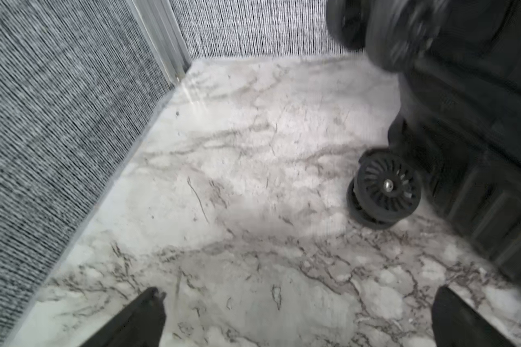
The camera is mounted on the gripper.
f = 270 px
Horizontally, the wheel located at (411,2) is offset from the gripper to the right.
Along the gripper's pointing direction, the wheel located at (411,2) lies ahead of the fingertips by 7.7 centimetres.
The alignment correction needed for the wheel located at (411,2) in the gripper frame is 5.5 centimetres to the right and 8.6 centimetres up.
